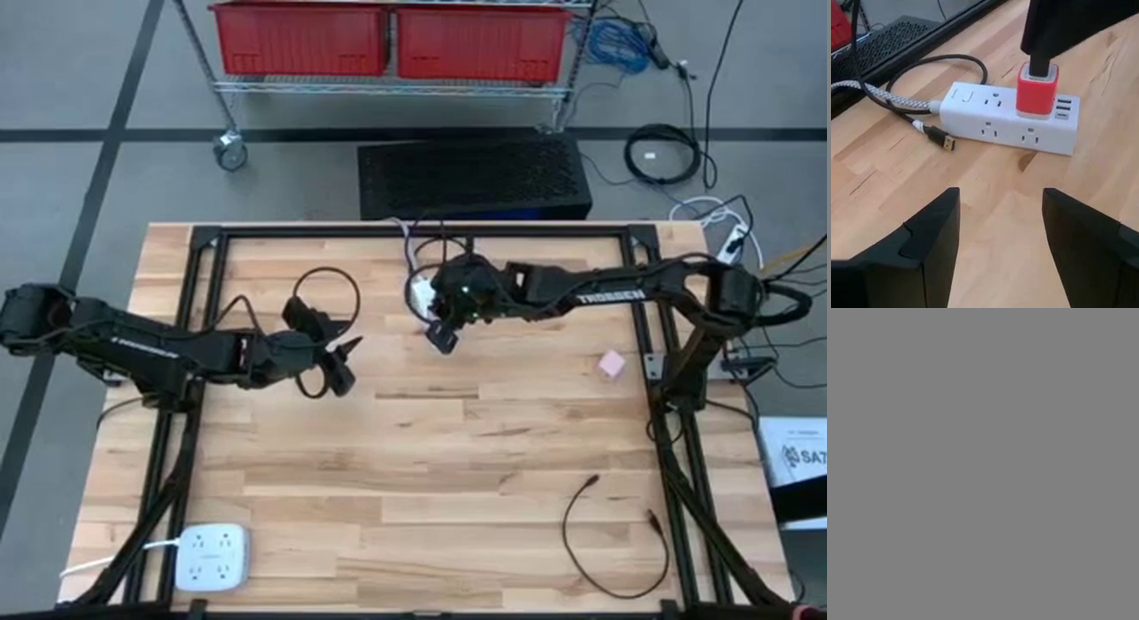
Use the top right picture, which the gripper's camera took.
- Horizontal alignment with the red USB charger @ (1038, 89) requires moving which way, left or right?
Options: left | right
- right
- To aim straight at the red USB charger @ (1038, 89), how far up or down in the gripper frame should the gripper travel?
Options: 0.9 inches down | 0.9 inches up
- 0.9 inches up
- How far to go forward till I'm level with the red USB charger @ (1038, 89)?
Options: 5.5 inches | 8.7 inches
- 5.5 inches
- How far away from the fingertips is the white power strip @ (1002, 119)?
Options: 6.4 inches | 4.4 inches
- 6.4 inches
